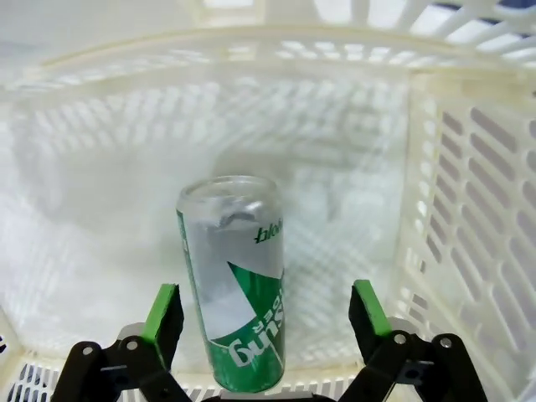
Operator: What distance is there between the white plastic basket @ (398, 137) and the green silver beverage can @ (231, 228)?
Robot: 0.114 meters
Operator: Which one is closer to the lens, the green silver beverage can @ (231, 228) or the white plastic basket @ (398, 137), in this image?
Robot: The green silver beverage can
